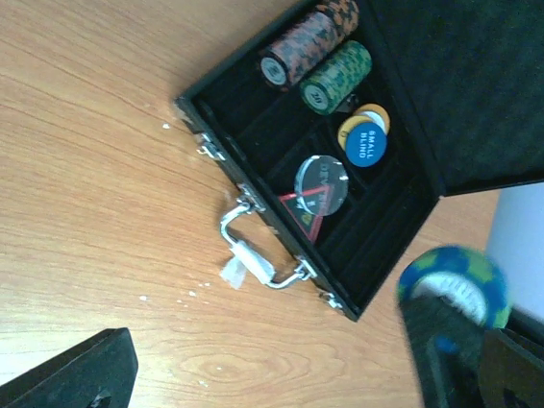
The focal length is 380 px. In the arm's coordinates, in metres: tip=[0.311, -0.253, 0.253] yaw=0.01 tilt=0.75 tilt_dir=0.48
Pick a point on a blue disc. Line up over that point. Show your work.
Blue disc: at (366, 143)
Where the gripper would land: (99, 233)
Gap right in the picture: about 0.258 m
Gap up in the picture: about 0.075 m
Picture right, in the arm's axes = (cos(yaw), sin(yaw)) = (cos(0.01), sin(0.01)) = (1.000, 0.010)
Picture up, in the arm's axes = (-sin(yaw), cos(yaw)) = (-0.010, 1.000)
Move = gap right * picture right + gap up * picture up = 0.258 * (1.000, 0.010) + 0.075 * (-0.010, 1.000) = (0.257, 0.078) m
Goal = tip + move = (0.311, -0.253) + (0.257, 0.078) = (0.568, -0.175) m
Distance to move = sqrt(0.257^2 + 0.078^2) = 0.269 m
Lined up before the move (within 0.02 m)? 0.269 >= 0.02, so no
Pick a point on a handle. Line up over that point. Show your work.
Handle: at (253, 260)
Where the gripper would land: (99, 233)
Gap right in the picture: about 0.124 m
Gap up in the picture: about -0.037 m
Picture right, in the arm's axes = (cos(yaw), sin(yaw)) = (cos(0.01), sin(0.01)) = (1.000, 0.010)
Picture up, in the arm's axes = (-sin(yaw), cos(yaw)) = (-0.010, 1.000)
Move = gap right * picture right + gap up * picture up = 0.124 * (1.000, 0.010) + (-0.037) * (-0.010, 1.000) = (0.124, -0.036) m
Goal = tip + move = (0.311, -0.253) + (0.124, -0.036) = (0.435, -0.289) m
Distance to move = sqrt(0.124^2 + (-0.036)^2) = 0.129 m
Lined up before the move (within 0.02 m)? 0.129 >= 0.02, so no
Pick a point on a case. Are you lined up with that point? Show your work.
Case: at (492, 78)
Where the gripper would land: (99, 233)
Gap right in the picture: about 0.337 m
Gap up in the picture: about 0.139 m
Picture right, in the arm's axes = (cos(yaw), sin(yaw)) = (cos(0.01), sin(0.01)) = (1.000, 0.010)
Picture up, in the arm's axes = (-sin(yaw), cos(yaw)) = (-0.010, 1.000)
Move = gap right * picture right + gap up * picture up = 0.337 * (1.000, 0.010) + 0.139 * (-0.010, 1.000) = (0.336, 0.142) m
Goal = tip + move = (0.311, -0.253) + (0.336, 0.142) = (0.647, -0.111) m
Distance to move = sqrt(0.336^2 + 0.142^2) = 0.365 m
Lined up (within 0.02 m)? 0.365 >= 0.02, so no
